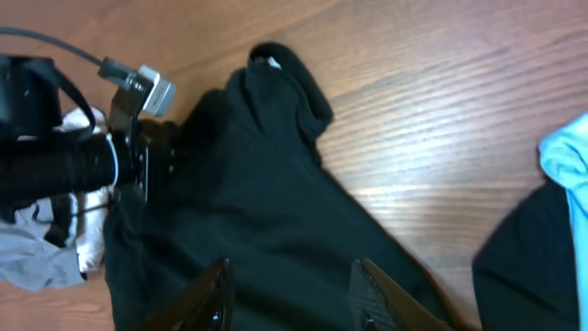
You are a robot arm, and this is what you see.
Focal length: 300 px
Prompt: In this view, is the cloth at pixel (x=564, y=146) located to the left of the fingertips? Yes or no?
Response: No

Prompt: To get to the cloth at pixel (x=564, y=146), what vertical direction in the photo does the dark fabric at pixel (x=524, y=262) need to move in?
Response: Up

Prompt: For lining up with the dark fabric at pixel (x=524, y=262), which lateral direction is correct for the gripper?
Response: Right

